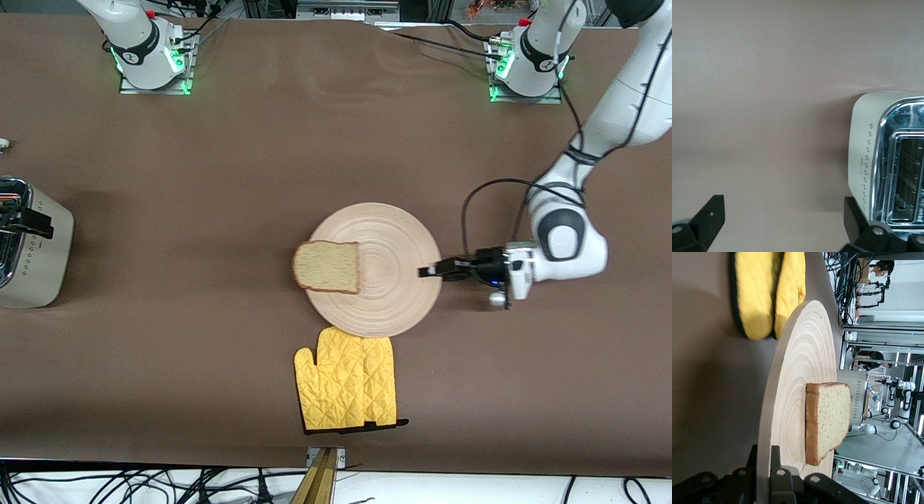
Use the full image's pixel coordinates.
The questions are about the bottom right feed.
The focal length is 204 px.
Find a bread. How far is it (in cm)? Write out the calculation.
Location: (827, 419)
Edge pixels: (827, 452), (828, 383)
Apparent size = sqrt((828 - 827)^2 + (452 - 383)^2) = 69 px
Physical size ≈ 10.4 cm
Distance = focal length * physical size / apparent size = 204 * 10.4 / 69 = 30.7 cm
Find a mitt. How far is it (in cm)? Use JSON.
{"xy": [766, 288], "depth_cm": 24.2}
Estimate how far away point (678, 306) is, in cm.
15.3
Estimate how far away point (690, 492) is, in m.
0.098
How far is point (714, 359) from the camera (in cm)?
19.9
